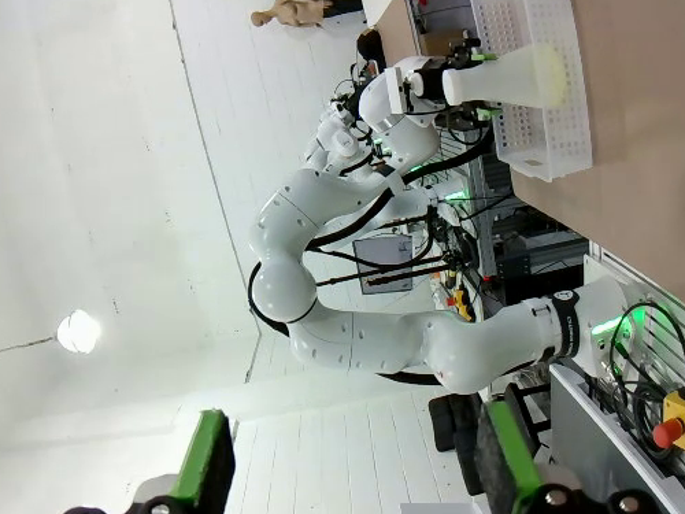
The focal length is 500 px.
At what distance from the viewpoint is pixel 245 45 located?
13.407ft

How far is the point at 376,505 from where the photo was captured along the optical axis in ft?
9.41

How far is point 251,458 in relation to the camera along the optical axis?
3389 millimetres

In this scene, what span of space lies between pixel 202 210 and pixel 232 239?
1.287 feet

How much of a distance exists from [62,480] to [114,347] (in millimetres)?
1797

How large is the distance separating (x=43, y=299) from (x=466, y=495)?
443.3cm

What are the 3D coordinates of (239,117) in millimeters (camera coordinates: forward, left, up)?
(4261, 914, 1254)

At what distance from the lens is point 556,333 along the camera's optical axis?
2.718 feet

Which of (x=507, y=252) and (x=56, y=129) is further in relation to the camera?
(x=56, y=129)

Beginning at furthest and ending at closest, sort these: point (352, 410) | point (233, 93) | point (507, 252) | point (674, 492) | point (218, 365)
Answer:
point (218, 365) → point (233, 93) → point (352, 410) → point (507, 252) → point (674, 492)

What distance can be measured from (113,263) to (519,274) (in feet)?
12.74

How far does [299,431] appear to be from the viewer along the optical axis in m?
3.62

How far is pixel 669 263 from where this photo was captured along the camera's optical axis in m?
0.49

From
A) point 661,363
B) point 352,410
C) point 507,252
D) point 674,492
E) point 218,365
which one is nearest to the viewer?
point 674,492

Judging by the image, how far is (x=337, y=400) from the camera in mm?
3906

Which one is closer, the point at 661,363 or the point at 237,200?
the point at 661,363

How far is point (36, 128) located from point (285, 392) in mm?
3450

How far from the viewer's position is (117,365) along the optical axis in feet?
15.80

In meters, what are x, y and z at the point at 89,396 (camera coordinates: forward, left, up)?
(4.317, 2.490, -1.344)

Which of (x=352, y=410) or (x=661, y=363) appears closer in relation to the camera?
(x=661, y=363)

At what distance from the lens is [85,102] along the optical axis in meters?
4.06

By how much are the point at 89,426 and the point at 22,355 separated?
1.28 metres

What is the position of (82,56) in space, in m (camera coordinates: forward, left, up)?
(3.918, 2.379, 1.891)
